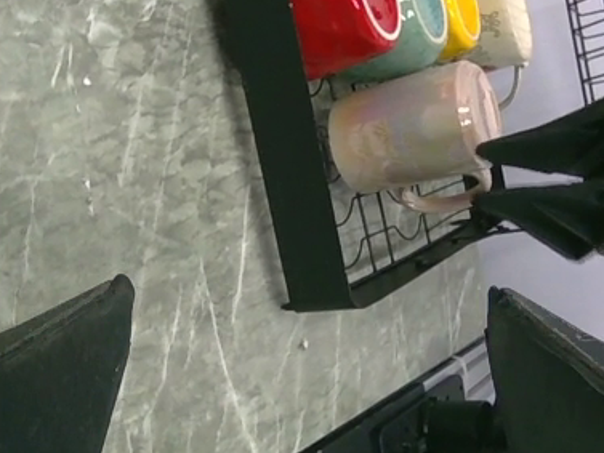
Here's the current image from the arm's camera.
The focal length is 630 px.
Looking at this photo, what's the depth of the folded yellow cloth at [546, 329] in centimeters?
The camera can't see the folded yellow cloth from here.
From the camera's viewpoint, is pixel [358, 399] closer in than the tabletop at [16, 76]?
No
